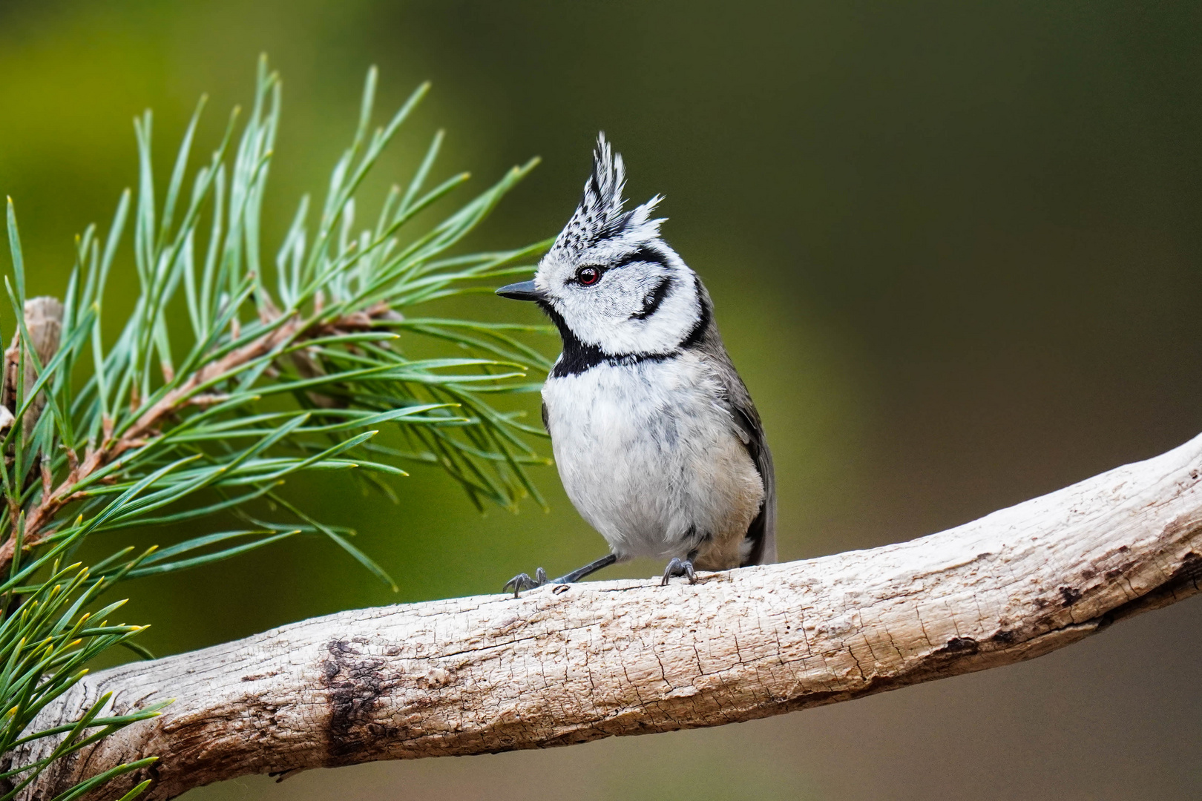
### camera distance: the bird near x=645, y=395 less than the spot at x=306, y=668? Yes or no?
no

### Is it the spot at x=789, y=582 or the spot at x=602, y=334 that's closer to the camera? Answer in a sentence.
Between the spot at x=602, y=334 and the spot at x=789, y=582, the nearer to the camera turns out to be the spot at x=789, y=582.

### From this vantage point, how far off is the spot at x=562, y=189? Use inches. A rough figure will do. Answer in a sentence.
Along the camera's viewing axis, the spot at x=562, y=189 is 14 inches out.

